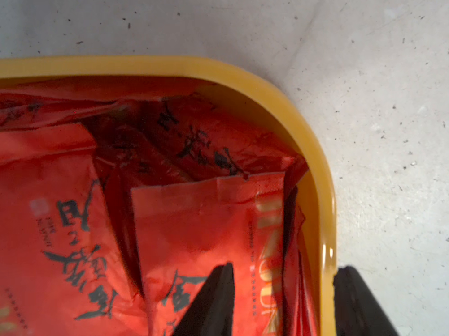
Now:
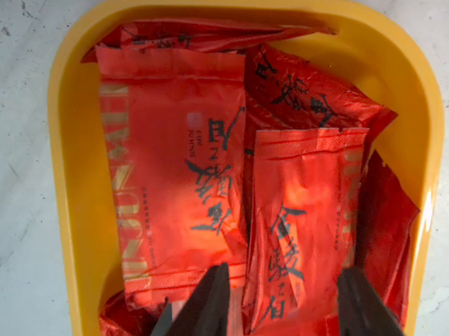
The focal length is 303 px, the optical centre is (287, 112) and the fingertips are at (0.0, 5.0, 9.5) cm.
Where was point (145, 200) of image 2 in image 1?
[13, 300]
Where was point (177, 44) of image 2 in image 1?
[25, 114]
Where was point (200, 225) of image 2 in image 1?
[85, 313]
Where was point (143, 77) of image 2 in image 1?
out of view
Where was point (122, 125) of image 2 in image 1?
out of view
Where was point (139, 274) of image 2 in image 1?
out of view
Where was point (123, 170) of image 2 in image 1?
out of view
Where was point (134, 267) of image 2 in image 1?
out of view
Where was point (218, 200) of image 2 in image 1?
[97, 283]
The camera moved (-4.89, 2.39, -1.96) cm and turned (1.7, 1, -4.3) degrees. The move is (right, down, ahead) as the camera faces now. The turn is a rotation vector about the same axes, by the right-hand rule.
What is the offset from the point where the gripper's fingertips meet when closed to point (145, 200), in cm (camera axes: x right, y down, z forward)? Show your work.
Match in image 1: (13, 300)
Lens distortion: small
Without the rotation = (13, 300) rotated by (-1.7, -1, 4.3) degrees = (-16, 294)
Parallax in x = -16 − 145 = -161 px
Pixels from centre = -16 − 287 = -303 px
Depth = (focal length × move right − pixels from centre × move ahead) / parallax = (303 × (-4.89) − (-303) × (-1.96)) / (-161) = (-1481.67 − 593.88) / (-161) = -2075.55 / (-161) = 12.9 cm
Right of the camera ≈ -6.0 cm
Down from the camera ≈ 3.5 cm
From the fingertips = (right, down, depth) − fingertips = (-6.0, 3.5, 12.9) − (0.0, 5.0, 9.5) = (-6.0, -1.5, 3.4) cm
Between the fingers? no
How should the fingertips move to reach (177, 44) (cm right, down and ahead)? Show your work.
Match in image 1: (25, 114)
Lens distortion: small
Without the rotation = (25, 114) rotated by (-1.7, -1, 4.3) degrees = (16, 103)
Parallax in x = 16 − 177 = -161 px
Pixels from centre = 16 − 287 = -271 px
Depth = (focal length × move right − pixels from centre × move ahead) / parallax = (303 × (-4.89) − (-271) × (-1.96)) / (-161) = (-1481.67 − 531.16) / (-161) = -2012.83 / (-161) = 12.5 cm
Right of the camera ≈ -4.5 cm
Down from the camera ≈ -2.6 cm
From the fingertips = (right, down, depth) − fingertips = (-4.5, -2.6, 12.5) − (0.0, 5.0, 9.5) = (-4.5, -7.6, 3.0) cm
Between the fingers? no
